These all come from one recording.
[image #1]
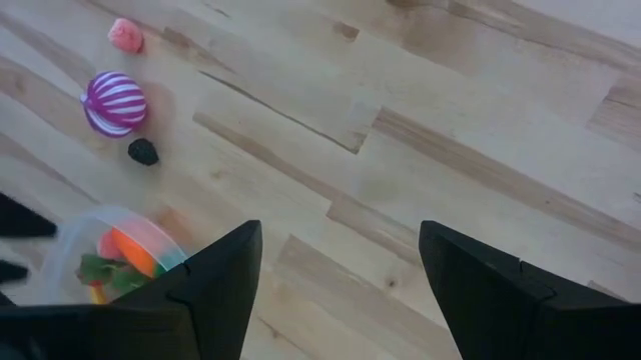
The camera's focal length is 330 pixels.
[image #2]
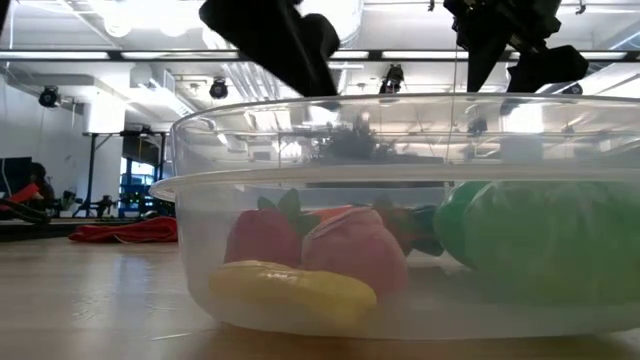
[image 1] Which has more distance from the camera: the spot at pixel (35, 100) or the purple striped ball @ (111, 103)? spot at pixel (35, 100)
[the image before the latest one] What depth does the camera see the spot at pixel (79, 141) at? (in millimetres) 353
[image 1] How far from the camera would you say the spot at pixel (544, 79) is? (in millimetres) 223
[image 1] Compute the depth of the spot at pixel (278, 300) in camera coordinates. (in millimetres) 294
